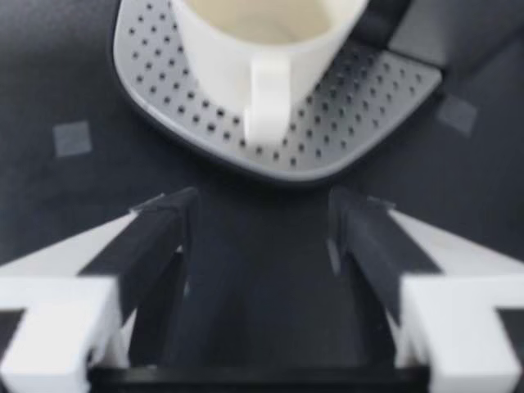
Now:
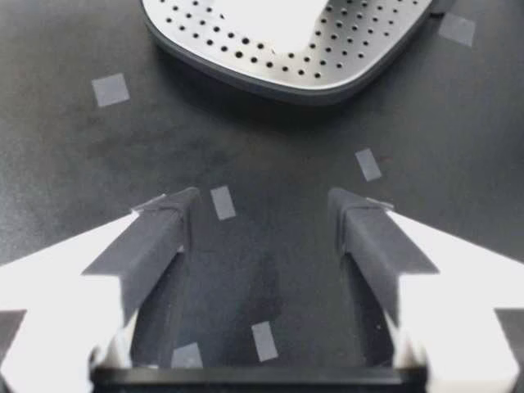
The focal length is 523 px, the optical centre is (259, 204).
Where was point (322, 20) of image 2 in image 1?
[308, 99]
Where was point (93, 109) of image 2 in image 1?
[51, 157]
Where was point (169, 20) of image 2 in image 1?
[140, 78]
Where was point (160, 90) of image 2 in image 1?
[126, 146]
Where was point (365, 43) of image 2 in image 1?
[350, 131]
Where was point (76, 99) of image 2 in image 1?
[34, 145]
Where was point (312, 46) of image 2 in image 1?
[292, 127]
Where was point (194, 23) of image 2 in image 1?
[167, 86]
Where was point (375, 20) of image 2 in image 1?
[365, 104]
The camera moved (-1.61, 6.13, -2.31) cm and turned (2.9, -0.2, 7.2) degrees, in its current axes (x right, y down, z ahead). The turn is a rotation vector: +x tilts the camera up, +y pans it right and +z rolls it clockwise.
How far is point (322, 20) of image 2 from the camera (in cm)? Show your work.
Match in image 1: (308, 99)
Lens distortion: small
With the camera's turn undone = (308, 99) rotated by (-2.9, 0.2, -7.2) degrees = (298, 121)
Disparity in y = 121 − 20 = 101 px
Pixels from centre = 121 − 204 = -83 px
Depth = (focal length × move down − pixels from centre × move ahead) ÷ disparity = (523 × 6.13 − (-83) × (-2.31)) ÷ 101 = (3205.99 − 191.73) ÷ 101 = 3014.26 ÷ 101 = 29.8 cm
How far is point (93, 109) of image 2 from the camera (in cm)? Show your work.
Match in image 1: (51, 157)
Lens distortion: small
With the camera's turn undone = (51, 157) rotated by (-2.9, 0.2, -7.2) degrees = (51, 210)
Disparity in y = 210 − 109 = 101 px
Pixels from centre = 210 − 204 = 6 px
Depth = (focal length × move down − pixels from centre × move ahead) ÷ disparity = (523 × 6.13 − 6 × (-2.31)) ÷ 101 = (3205.99 − (-13.86)) ÷ 101 = 3219.85 ÷ 101 = 31.9 cm
